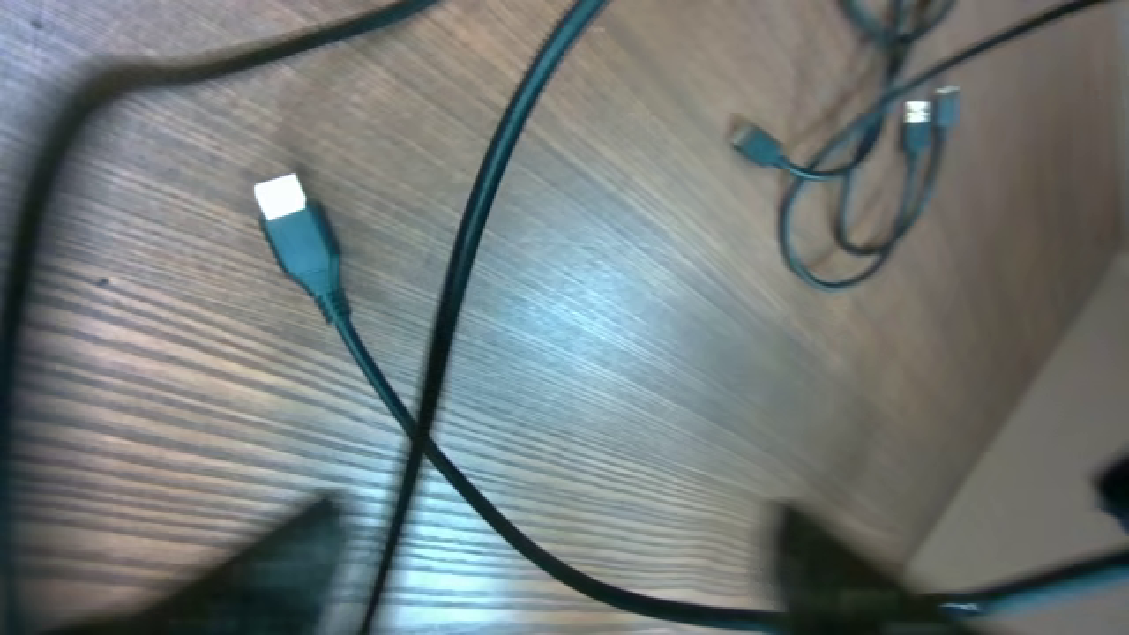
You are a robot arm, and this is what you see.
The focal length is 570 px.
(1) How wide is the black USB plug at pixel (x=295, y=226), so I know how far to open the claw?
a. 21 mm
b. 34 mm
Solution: a
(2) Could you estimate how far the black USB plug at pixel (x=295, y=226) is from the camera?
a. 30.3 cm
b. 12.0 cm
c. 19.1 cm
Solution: c
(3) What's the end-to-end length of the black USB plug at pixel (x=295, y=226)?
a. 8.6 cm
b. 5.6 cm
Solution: b
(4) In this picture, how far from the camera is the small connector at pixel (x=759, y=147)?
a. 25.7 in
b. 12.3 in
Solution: b
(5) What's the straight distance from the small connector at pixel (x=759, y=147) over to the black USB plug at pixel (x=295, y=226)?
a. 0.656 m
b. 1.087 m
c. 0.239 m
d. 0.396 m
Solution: c
